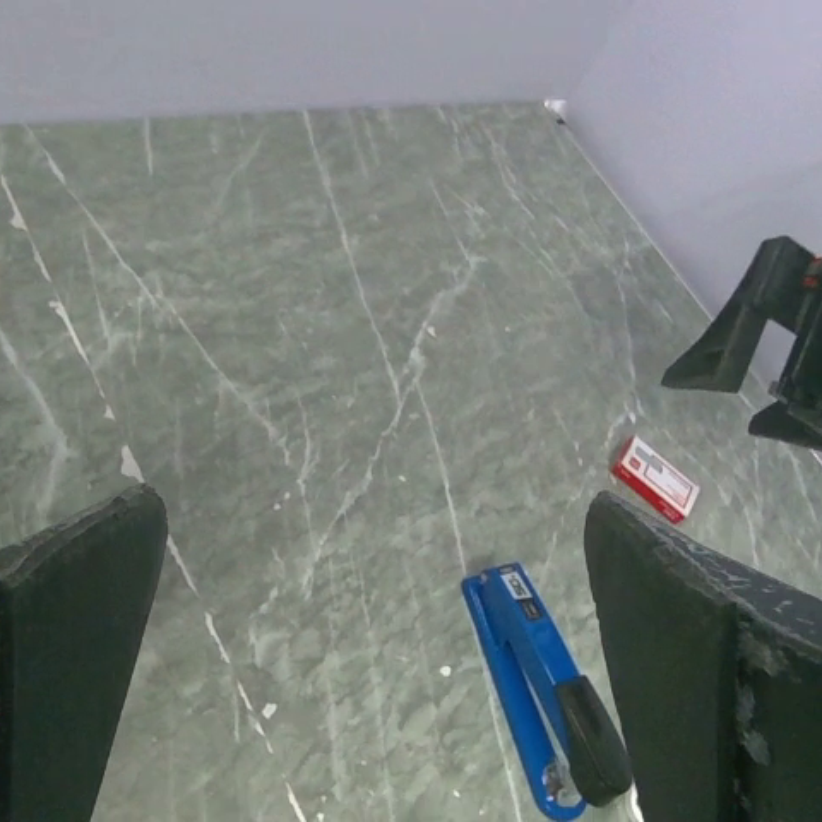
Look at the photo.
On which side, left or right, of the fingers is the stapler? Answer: Right
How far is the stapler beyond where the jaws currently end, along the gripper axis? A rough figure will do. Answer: Approximately 4 cm
